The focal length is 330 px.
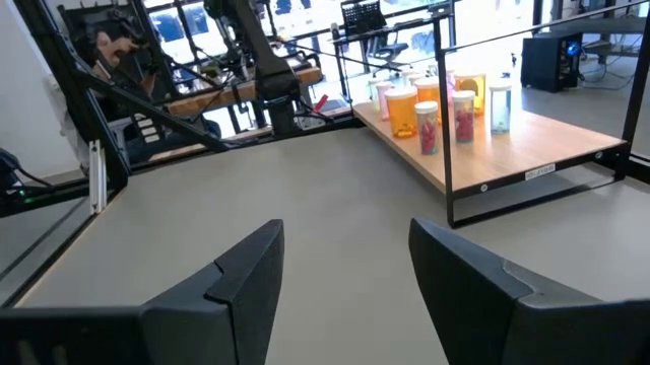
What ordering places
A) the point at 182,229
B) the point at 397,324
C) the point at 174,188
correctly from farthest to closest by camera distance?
the point at 174,188, the point at 182,229, the point at 397,324

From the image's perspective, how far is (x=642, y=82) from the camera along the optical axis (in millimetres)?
313

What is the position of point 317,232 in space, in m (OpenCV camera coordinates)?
(-0.003, 0.060, 0.389)

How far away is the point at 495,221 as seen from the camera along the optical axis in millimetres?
344

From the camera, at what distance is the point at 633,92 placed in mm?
323

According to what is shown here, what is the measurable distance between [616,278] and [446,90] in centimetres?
19.6

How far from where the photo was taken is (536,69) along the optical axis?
10.368ft

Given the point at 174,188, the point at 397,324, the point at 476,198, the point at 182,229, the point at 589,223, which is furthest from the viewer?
the point at 174,188

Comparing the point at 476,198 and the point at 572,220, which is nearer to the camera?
the point at 572,220

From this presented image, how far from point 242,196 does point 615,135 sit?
259.0cm

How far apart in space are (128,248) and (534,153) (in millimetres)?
522

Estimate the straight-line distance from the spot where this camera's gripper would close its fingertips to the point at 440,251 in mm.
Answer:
30

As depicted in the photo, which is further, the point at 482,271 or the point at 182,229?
the point at 182,229

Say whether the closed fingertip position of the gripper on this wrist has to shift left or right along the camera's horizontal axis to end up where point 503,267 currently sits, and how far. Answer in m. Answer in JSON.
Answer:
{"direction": "right", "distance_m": 0.030}

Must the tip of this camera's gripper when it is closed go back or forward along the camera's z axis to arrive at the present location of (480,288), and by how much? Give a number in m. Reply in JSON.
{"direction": "back", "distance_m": 0.038}

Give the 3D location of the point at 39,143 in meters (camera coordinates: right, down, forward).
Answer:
(-2.942, -0.405, 3.418)

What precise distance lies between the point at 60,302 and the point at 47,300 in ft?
0.10

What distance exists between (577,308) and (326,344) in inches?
8.95

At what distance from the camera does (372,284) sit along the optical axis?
0.29 meters

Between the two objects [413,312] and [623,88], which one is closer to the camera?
[413,312]

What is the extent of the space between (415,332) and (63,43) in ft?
2.39

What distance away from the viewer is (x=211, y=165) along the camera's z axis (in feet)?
2.21

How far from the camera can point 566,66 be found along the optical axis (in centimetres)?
297.4

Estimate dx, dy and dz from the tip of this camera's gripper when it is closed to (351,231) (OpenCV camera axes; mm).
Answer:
(26, 38, 267)

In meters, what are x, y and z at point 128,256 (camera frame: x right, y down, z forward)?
(-0.254, 0.098, 0.434)

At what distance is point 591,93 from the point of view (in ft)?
9.24

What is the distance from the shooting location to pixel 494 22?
160.03 inches
